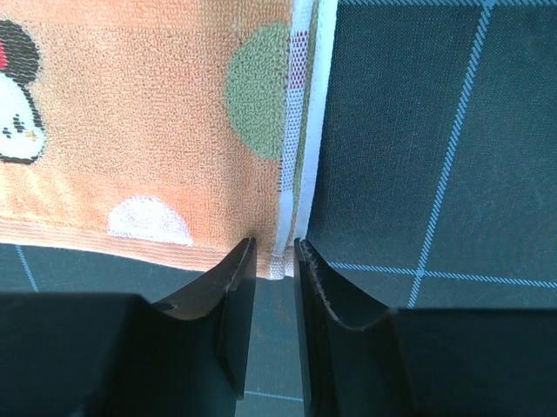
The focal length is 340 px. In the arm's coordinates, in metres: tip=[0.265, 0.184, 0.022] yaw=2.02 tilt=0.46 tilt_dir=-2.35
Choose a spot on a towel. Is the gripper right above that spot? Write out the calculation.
Towel: pixel (161, 121)
Spot straight below the gripper: (275, 244)
Offset right in the image ≈ -0.045 m
Offset up in the image ≈ 0.053 m
Image right, in the arm's axes = (cos(yaw), sin(yaw)) = (cos(2.02), sin(2.02)) = (-0.434, 0.901)
Image up, in the arm's axes = (-sin(yaw), cos(yaw)) = (-0.901, -0.434)
Move = offset right × image right + offset up × image up = -0.045 × (-0.434, 0.901) + 0.053 × (-0.901, -0.434) = (-0.028, -0.064) m
Target = tip + move = (0.265, 0.184) + (-0.028, -0.064) = (0.237, 0.120) m
Distance to move = √((-0.028)² + (-0.064)²) = 0.070 m
Lined up (within 0.02 m)? 0.070 ≥ 0.02, so no
